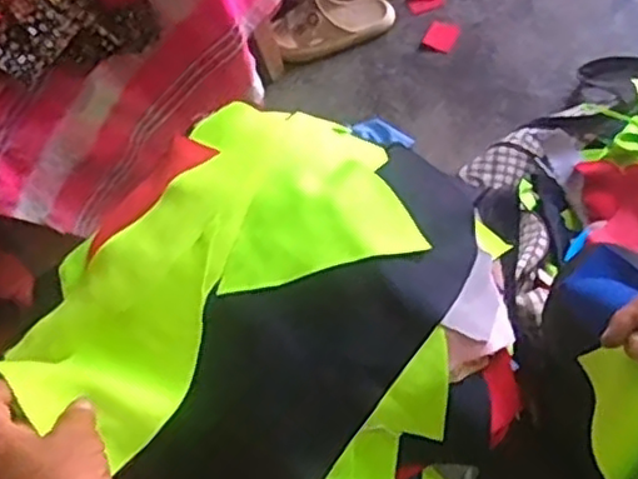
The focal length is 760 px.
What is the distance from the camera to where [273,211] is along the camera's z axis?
1.876 feet

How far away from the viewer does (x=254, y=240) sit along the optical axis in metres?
0.56

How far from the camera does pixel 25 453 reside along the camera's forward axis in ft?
1.46

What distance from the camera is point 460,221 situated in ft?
1.88

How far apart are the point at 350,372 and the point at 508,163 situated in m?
0.62

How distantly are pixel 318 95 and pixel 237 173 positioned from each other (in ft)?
2.41

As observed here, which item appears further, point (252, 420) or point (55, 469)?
point (252, 420)

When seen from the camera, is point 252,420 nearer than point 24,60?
Yes

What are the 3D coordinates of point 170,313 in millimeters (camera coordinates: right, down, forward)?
(-100, 49, 554)

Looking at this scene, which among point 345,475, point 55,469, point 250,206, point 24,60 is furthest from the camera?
point 24,60

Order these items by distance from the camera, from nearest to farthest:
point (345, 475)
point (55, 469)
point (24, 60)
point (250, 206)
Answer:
1. point (55, 469)
2. point (345, 475)
3. point (250, 206)
4. point (24, 60)

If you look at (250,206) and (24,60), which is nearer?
(250,206)

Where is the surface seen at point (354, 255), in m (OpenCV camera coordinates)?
(0.027, 0.010, 0.543)

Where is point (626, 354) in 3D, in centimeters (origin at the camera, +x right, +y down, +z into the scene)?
(19.4, 7.3, 47.0)

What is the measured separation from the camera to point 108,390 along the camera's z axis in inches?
20.50

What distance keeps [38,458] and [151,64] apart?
0.64 m

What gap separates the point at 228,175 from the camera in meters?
0.60

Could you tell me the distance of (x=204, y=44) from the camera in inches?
37.33

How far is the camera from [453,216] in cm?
57.4

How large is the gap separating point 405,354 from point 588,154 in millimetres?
638

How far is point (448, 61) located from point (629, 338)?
889 mm

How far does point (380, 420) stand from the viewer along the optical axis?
529 millimetres

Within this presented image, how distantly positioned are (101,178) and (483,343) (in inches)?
25.96
